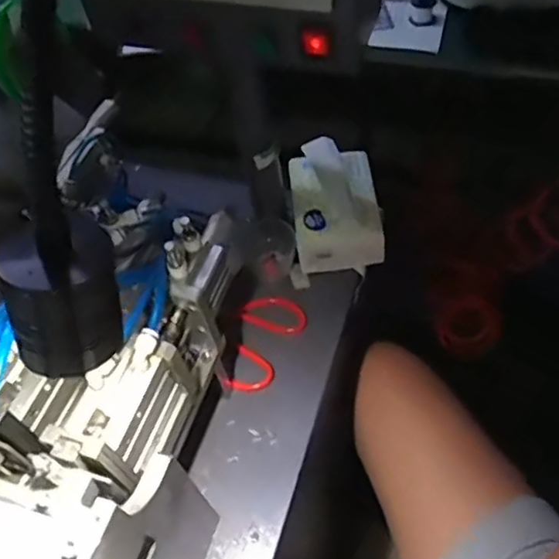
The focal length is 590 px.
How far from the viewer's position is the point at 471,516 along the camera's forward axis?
612mm

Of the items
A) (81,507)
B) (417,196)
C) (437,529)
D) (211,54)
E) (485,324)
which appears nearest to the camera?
(81,507)

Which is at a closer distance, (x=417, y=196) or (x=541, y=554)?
(x=541, y=554)

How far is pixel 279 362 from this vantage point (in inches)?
23.56

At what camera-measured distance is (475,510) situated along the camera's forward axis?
613 millimetres

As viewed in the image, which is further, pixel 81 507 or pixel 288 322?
pixel 288 322

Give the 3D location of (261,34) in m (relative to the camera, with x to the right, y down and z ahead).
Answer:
(-0.014, -0.190, 0.450)

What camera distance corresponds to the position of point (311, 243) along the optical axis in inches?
24.84

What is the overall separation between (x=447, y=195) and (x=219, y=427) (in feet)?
3.57

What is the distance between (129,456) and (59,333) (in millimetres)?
208

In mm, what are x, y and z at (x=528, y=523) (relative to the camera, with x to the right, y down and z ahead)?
(229, 224, 552)

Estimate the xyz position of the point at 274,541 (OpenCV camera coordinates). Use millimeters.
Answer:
(-3, 217, 514)

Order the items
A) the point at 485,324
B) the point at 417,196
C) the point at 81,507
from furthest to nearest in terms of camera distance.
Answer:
the point at 417,196
the point at 485,324
the point at 81,507

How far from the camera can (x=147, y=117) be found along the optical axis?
0.63m

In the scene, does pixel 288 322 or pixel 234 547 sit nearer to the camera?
pixel 234 547

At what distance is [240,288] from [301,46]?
0.28 m

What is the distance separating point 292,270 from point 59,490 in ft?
1.15

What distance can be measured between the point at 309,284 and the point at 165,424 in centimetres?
25.0

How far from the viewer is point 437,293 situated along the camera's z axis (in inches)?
51.50

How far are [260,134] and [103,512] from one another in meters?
0.37

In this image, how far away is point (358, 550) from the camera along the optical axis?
3.419ft

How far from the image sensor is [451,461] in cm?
62.6

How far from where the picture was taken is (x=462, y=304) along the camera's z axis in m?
1.21
